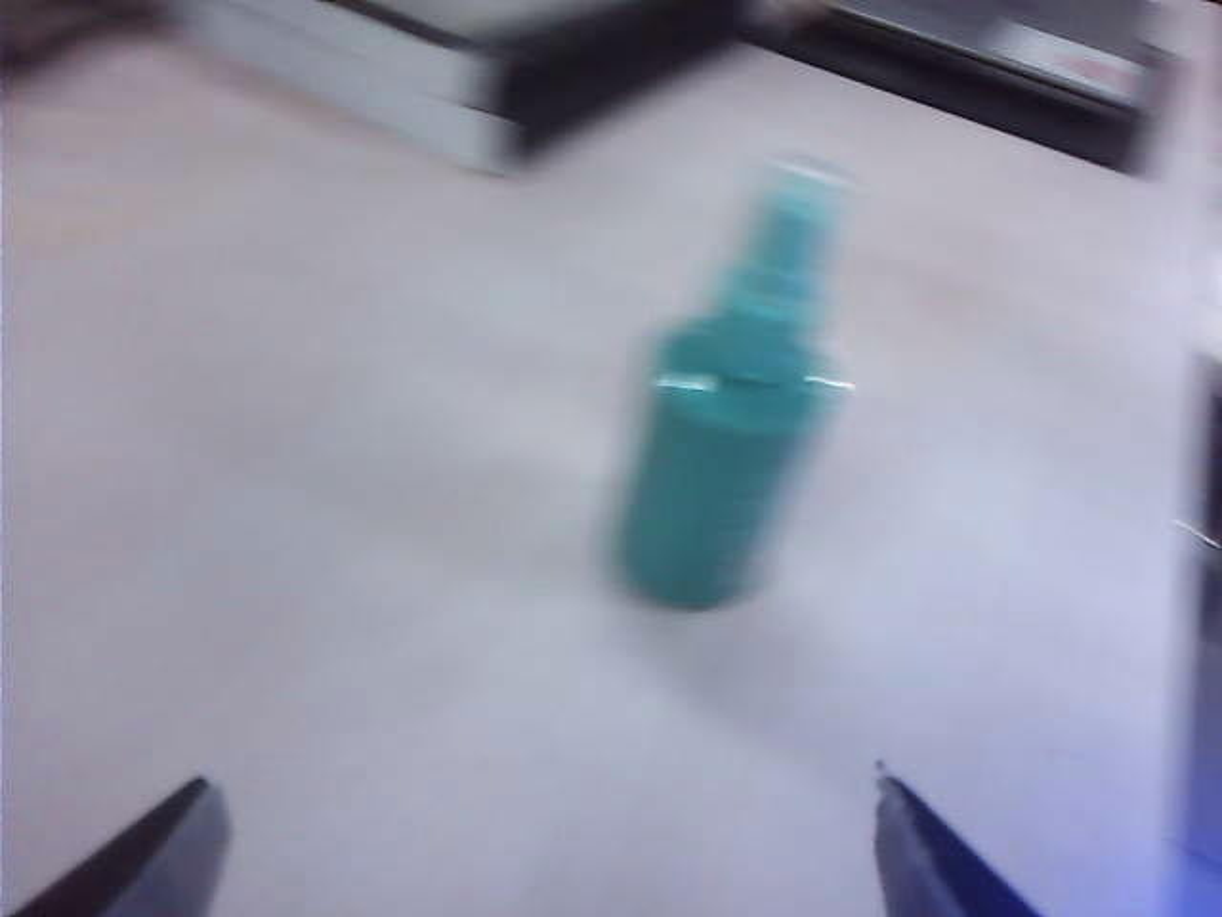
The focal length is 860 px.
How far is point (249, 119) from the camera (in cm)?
41.7
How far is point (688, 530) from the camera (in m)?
0.224
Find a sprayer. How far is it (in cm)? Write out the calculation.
Position in the image: (730, 440)
Opposite edges: (660, 347), (816, 426)
Apparent size = √((816 − 660)² + (426 − 347)²) = 175 px
Actual size ≈ 4.2 cm
Depth = focal length × actual size ÷ apparent size = 860 × 4.2 ÷ 175 = 20.6 cm
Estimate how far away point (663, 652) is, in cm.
23.3
